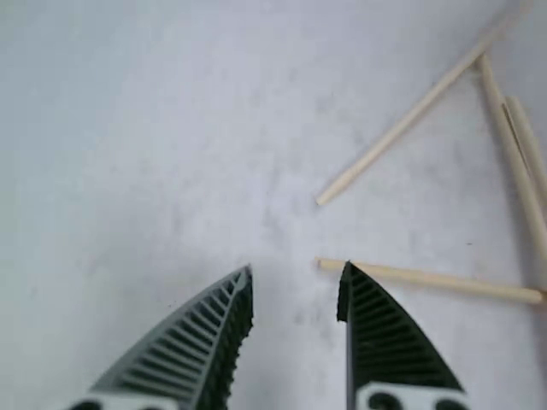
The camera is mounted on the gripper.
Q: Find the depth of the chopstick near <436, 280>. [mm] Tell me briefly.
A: It's 155 mm away.
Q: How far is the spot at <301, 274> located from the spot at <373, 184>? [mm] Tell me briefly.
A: roughly 50 mm
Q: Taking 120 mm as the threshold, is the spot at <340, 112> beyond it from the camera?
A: yes
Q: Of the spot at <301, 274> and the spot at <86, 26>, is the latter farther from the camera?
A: yes
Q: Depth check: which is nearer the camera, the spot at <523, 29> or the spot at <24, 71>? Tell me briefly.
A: The spot at <523, 29> is nearer the lens.
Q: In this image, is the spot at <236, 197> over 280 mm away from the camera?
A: no
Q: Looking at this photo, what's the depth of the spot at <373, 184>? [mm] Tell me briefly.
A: I'd estimate 170 mm.
